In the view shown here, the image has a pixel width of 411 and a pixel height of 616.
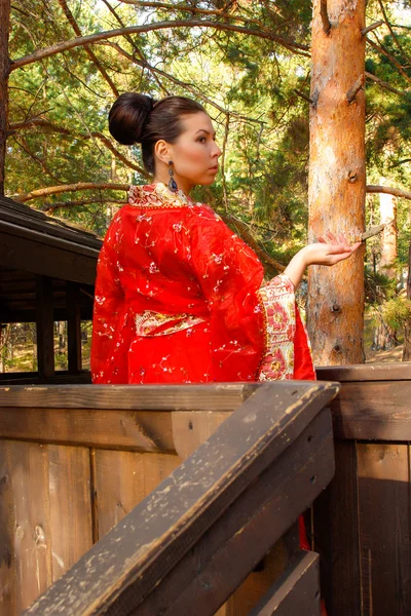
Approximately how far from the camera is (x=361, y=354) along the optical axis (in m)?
6.15

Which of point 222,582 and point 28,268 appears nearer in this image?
point 222,582

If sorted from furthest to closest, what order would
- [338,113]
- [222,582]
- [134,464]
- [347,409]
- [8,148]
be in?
[8,148], [338,113], [347,409], [134,464], [222,582]

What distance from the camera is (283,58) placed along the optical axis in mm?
13531

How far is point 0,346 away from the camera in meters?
14.1

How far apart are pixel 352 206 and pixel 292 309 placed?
4077 mm

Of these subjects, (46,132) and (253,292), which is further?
(46,132)

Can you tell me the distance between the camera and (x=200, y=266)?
2.20 meters

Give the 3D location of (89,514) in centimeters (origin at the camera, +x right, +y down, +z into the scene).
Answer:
(-29, 52, 170)

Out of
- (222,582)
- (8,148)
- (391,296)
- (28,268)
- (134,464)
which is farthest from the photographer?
(8,148)

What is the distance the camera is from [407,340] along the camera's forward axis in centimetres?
993

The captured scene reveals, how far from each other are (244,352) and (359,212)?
13.9 feet

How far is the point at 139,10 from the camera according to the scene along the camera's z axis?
35.7 ft

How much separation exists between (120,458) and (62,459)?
0.71ft

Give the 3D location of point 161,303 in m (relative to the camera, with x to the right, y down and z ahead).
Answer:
(-0.15, -0.02, 2.33)

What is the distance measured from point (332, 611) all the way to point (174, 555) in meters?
1.22

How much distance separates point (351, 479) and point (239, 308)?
0.63 meters

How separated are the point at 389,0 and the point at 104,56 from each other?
4612mm

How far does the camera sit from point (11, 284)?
22.3 feet

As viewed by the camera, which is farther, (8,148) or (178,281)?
(8,148)

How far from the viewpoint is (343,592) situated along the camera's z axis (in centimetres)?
201

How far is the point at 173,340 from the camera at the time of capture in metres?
2.33

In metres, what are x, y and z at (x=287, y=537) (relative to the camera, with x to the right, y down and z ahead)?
(0.15, 0.43, 1.26)
